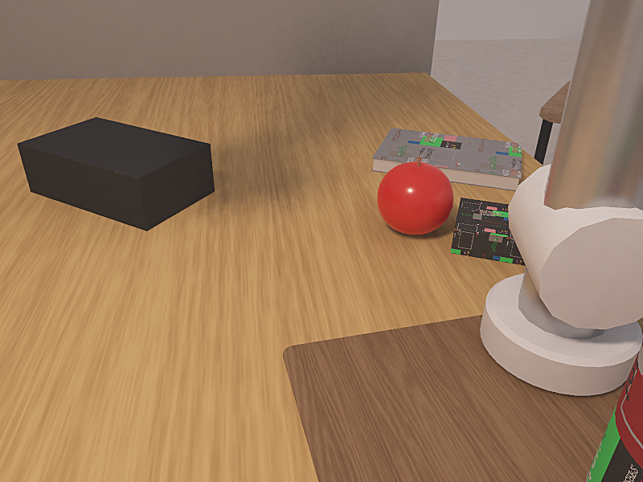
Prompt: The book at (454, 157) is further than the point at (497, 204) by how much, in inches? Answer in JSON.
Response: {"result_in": 5.6}

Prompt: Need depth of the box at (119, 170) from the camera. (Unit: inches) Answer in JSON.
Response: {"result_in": 21.8}

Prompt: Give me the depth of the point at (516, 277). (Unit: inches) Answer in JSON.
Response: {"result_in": 17.5}

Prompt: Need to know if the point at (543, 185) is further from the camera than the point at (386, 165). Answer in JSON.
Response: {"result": false}

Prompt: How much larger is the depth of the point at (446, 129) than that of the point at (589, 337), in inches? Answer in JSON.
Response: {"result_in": 19.3}

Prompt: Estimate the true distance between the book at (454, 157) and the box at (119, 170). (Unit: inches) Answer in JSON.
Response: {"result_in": 16.5}

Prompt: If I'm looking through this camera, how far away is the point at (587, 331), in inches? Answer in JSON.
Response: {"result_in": 14.8}

